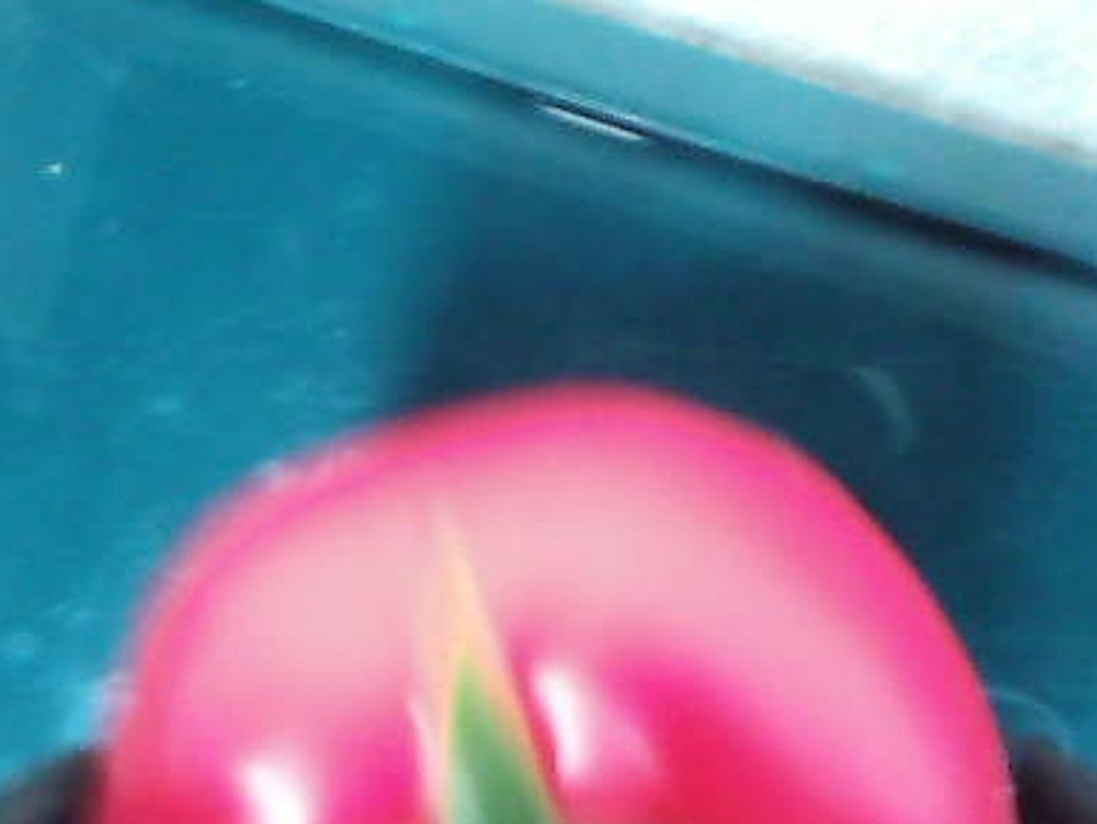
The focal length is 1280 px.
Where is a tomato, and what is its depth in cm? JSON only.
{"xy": [555, 816], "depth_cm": 8.4}
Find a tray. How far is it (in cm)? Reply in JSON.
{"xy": [115, 186], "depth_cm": 15.3}
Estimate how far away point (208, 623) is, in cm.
9.3
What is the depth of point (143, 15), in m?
0.15
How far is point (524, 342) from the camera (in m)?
0.15
